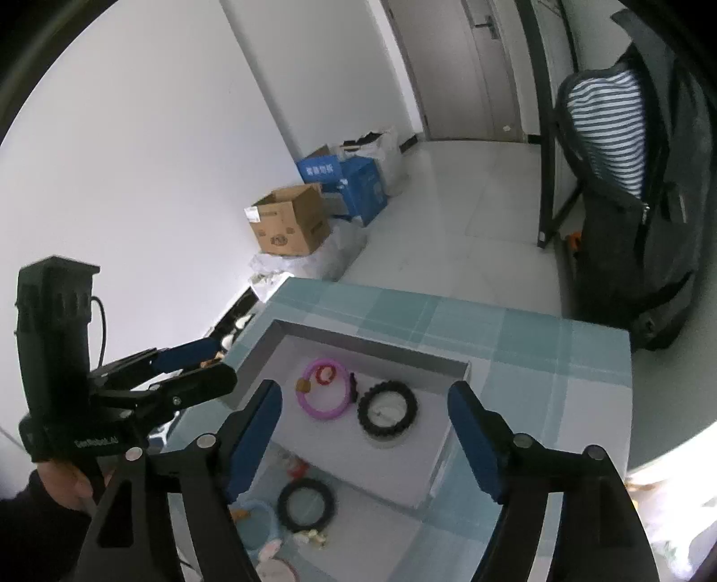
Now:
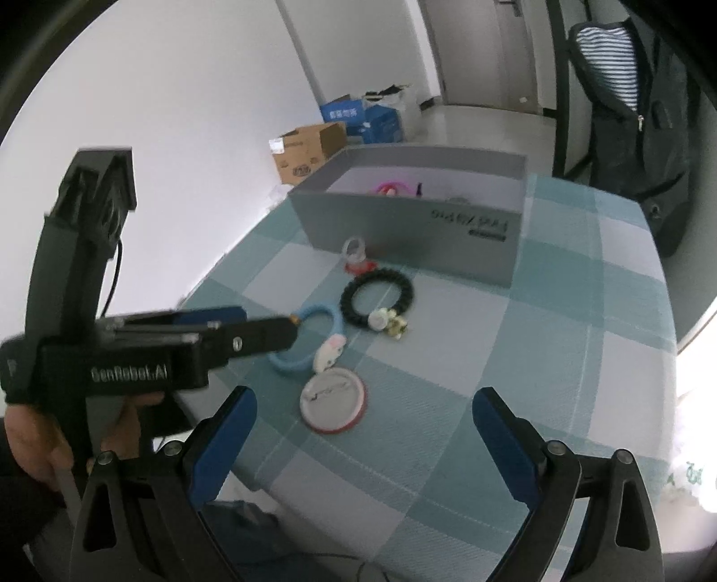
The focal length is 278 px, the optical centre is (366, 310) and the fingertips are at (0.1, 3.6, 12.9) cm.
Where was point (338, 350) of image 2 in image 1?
[275, 549]
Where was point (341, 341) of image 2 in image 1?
[277, 544]
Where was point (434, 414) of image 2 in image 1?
out of view
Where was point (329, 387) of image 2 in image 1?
[272, 572]
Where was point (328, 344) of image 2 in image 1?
[266, 548]
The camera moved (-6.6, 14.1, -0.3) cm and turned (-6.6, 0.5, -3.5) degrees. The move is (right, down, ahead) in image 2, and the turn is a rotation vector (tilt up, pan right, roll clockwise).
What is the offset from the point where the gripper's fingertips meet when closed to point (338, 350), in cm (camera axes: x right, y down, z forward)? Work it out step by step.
In image 1: (275, 549)
Lens distortion: too large to triangulate
Depth by eye ≈ 17.1 cm
Right of the camera = (x - centre x) × depth / focal length = (338 - 366) × 17.1 / 278 = -1.7 cm
Down from the camera = (y - centre y) × depth / focal length = (350 - 310) × 17.1 / 278 = 2.5 cm
Offset = (right, down, depth) - fingertips = (-1.7, 2.5, 17.1) - (0.1, 3.6, 12.9) = (-1.8, -1.1, 4.2) cm
Is that point where the fingertips would close? no
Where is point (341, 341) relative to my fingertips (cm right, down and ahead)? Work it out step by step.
In image 1: (277, 544)
Lens distortion: too large to triangulate
Depth by eye ≈ 17.3 cm
Right of the camera = (x - centre x) × depth / focal length = (341 - 366) × 17.3 / 278 = -1.6 cm
Down from the camera = (y - centre y) × depth / focal length = (341 - 310) × 17.3 / 278 = 1.9 cm
Offset = (right, down, depth) - fingertips = (-1.6, 1.9, 17.3) - (0.1, 3.6, 12.9) = (-1.7, -1.7, 4.4) cm
Is that point where the fingertips would close? no
